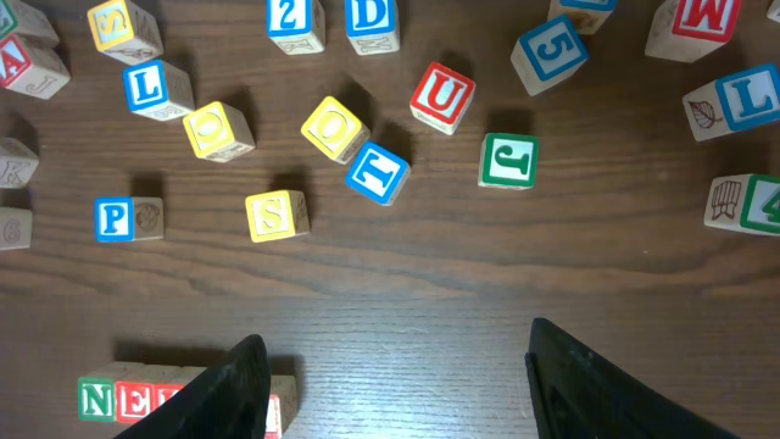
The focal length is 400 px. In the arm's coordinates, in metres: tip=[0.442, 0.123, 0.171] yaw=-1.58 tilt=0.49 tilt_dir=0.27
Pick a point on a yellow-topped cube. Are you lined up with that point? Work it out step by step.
Yellow-topped cube: at (334, 129)
Going straight down, the gripper lands at: (424, 279)
Offset right in the picture ≈ -0.054 m
Offset up in the picture ≈ 0.096 m
Picture right, in the arm's axes = (cos(yaw), sin(yaw)) = (cos(-1.58), sin(-1.58)) = (-0.009, -1.000)
Picture up, in the arm's axes = (-sin(yaw), cos(yaw)) = (1.000, -0.009)
Move = offset right * picture right + offset up * picture up = -0.054 * (-0.009, -1.000) + 0.096 * (1.000, -0.009) = (0.096, 0.053) m
New position = tip + move = (0.442, 0.123) + (0.096, 0.053) = (0.538, 0.176) m
Distance to move = sqrt(0.096^2 + 0.053^2) = 0.110 m
Lined up (within 0.02 m)? 0.110 >= 0.02, so no
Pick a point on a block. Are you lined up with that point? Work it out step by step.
Block: at (440, 104)
Going straight down, the gripper lands at: (424, 279)
Offset right in the picture ≈ 0.011 m
Offset up in the picture ≈ 0.108 m
Picture right, in the arm's axes = (cos(yaw), sin(yaw)) = (cos(-1.58), sin(-1.58)) = (-0.009, -1.000)
Picture up, in the arm's axes = (-sin(yaw), cos(yaw)) = (1.000, -0.009)
Move = offset right * picture right + offset up * picture up = 0.011 * (-0.009, -1.000) + 0.108 * (1.000, -0.009) = (0.108, -0.012) m
New position = tip + move = (0.442, 0.123) + (0.108, -0.012) = (0.550, 0.111) m
Distance to move = sqrt(0.108^2 + (-0.012)^2) = 0.109 m
Lined up (within 0.02 m)? 0.109 >= 0.02, so no
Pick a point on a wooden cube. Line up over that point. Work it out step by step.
Wooden cube: at (126, 32)
Going straight down, the gripper lands at: (424, 279)
Offset right in the picture ≈ -0.201 m
Offset up in the picture ≈ 0.166 m
Picture right, in the arm's axes = (cos(yaw), sin(yaw)) = (cos(-1.58), sin(-1.58)) = (-0.009, -1.000)
Picture up, in the arm's axes = (-sin(yaw), cos(yaw)) = (1.000, -0.009)
Move = offset right * picture right + offset up * picture up = -0.201 * (-0.009, -1.000) + 0.166 * (1.000, -0.009) = (0.168, 0.200) m
New position = tip + move = (0.442, 0.123) + (0.168, 0.200) = (0.610, 0.323) m
Distance to move = sqrt(0.168^2 + 0.200^2) = 0.261 m
Already lined up (within 0.02 m)? 0.261 >= 0.02, so no
